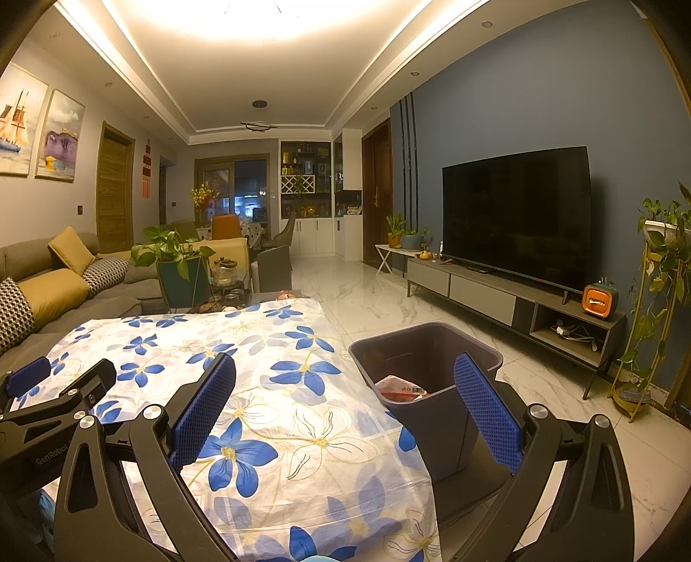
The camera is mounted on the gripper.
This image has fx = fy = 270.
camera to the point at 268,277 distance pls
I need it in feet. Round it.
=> 7 ft
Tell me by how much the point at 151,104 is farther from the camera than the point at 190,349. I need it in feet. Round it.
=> 5 ft
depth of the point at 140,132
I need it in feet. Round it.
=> 8 ft
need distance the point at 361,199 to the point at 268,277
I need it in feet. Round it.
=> 10 ft
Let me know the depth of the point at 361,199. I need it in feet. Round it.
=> 15 ft
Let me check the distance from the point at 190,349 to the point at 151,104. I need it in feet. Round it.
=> 11 ft
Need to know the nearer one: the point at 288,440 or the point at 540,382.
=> the point at 288,440
